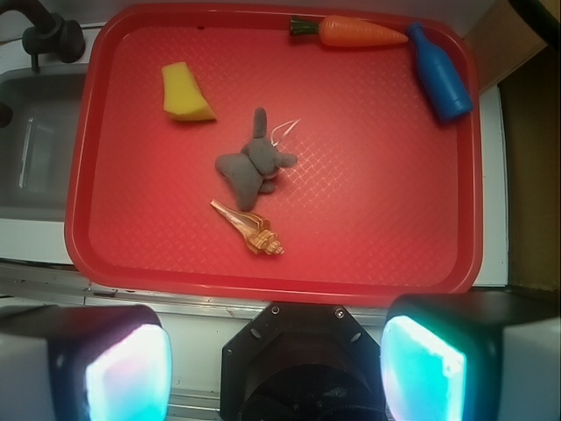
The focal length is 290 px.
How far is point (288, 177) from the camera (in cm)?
29.5
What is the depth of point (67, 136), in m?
0.31
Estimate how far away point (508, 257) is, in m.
0.28
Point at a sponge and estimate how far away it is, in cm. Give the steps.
Location: (186, 93)
Edge pixels: (164, 67), (194, 121)
Span in pixels = sqrt((194 - 164)^2 + (121 - 67)^2) = 62 px
Real span ≈ 6.1 cm
Depth = focal length * real span / span in pixels = 290 * 6.1 / 62 = 28.5 cm
